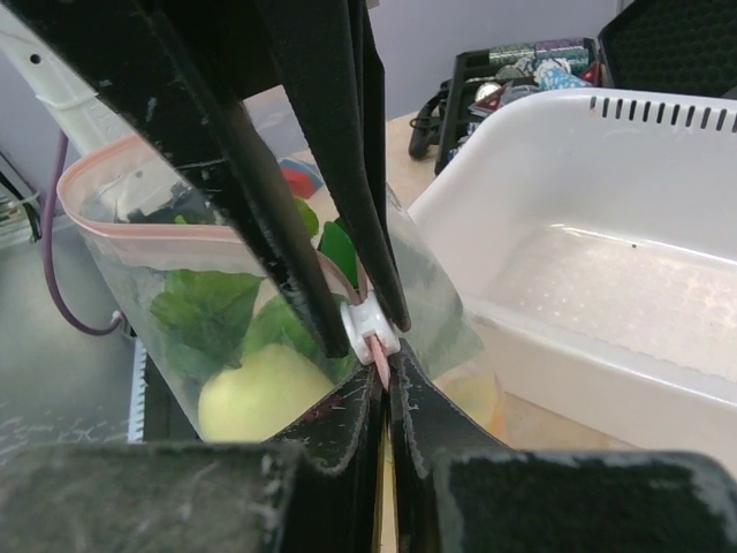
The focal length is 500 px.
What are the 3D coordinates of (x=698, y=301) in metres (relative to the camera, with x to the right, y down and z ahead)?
(0.304, 0.023, 0.436)

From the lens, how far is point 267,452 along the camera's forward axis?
0.113ft

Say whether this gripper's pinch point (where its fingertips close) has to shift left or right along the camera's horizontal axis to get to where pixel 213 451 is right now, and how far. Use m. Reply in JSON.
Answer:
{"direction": "left", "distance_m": 0.017}

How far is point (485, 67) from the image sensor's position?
28.99 inches

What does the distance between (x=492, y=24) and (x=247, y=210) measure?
83.2 cm

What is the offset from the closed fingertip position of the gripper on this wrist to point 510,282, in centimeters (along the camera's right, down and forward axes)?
(14.0, -1.5, 35.3)

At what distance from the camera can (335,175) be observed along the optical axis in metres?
0.099

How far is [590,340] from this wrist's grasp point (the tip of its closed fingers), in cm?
17.3

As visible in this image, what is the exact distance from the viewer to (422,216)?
398 millimetres

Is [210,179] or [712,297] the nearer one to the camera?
[210,179]

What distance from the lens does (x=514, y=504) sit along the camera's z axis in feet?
0.100

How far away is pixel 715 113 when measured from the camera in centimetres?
39.2

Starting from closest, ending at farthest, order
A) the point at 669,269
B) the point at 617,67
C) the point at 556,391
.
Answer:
1. the point at 556,391
2. the point at 669,269
3. the point at 617,67

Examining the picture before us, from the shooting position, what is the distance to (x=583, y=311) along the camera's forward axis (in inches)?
18.09

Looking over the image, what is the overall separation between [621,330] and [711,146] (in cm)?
17.6

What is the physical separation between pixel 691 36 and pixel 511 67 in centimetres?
22.6

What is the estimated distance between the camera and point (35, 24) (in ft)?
0.257

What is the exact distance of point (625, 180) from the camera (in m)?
0.472

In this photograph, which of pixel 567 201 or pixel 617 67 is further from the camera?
pixel 617 67

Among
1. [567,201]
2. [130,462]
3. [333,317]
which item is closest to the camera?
[130,462]

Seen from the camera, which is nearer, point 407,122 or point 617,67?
point 617,67

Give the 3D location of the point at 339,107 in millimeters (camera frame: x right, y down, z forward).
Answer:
(-5, -31, 92)

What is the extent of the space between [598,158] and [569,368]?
0.263 metres

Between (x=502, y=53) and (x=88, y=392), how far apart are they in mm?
707

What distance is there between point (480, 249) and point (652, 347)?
6.98 inches

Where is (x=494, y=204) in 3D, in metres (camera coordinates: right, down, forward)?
(0.125, -0.071, 0.488)

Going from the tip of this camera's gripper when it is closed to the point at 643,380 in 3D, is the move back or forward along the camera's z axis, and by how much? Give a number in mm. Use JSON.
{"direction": "forward", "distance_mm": 103}
